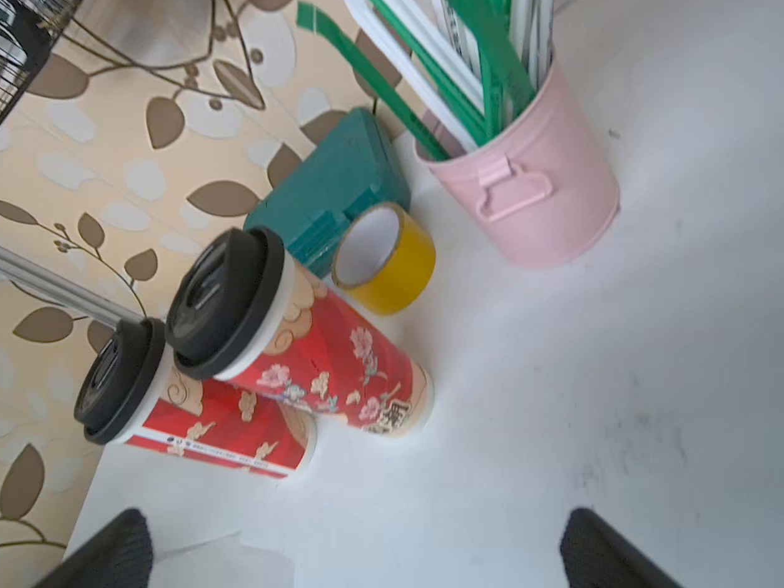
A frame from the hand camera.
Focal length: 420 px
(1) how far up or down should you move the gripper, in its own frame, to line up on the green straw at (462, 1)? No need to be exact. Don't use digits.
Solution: Up one hundred twelve millimetres
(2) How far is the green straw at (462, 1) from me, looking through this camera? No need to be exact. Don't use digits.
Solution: One hundred seventy-four millimetres
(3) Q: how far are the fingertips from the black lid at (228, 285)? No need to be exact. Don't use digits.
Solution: One hundred thirty-nine millimetres
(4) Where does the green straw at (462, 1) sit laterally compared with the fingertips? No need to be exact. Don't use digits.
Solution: Right forty-three millimetres
